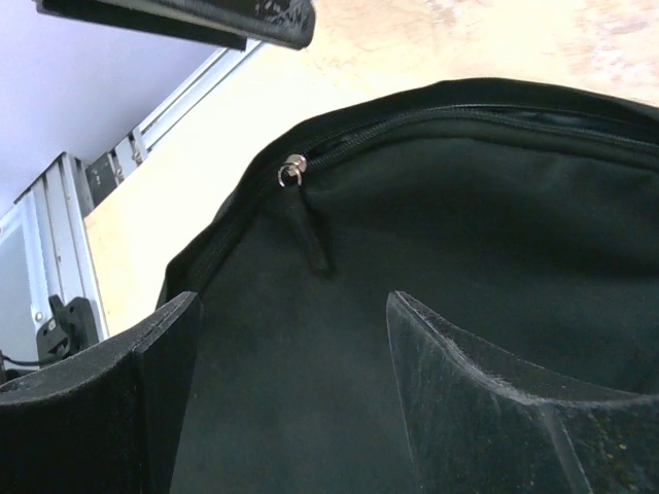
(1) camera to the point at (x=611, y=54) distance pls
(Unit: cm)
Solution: About 26.3 centimeters
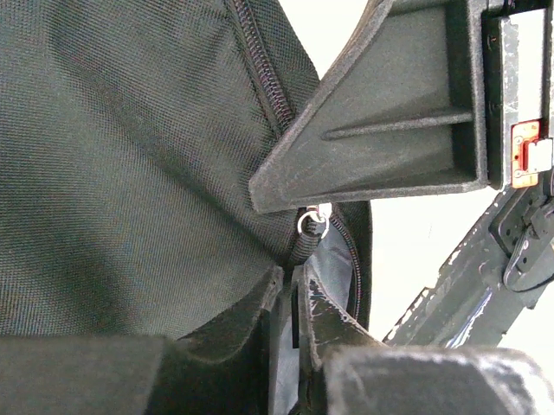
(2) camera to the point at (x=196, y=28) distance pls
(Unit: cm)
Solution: About 17.4 centimeters
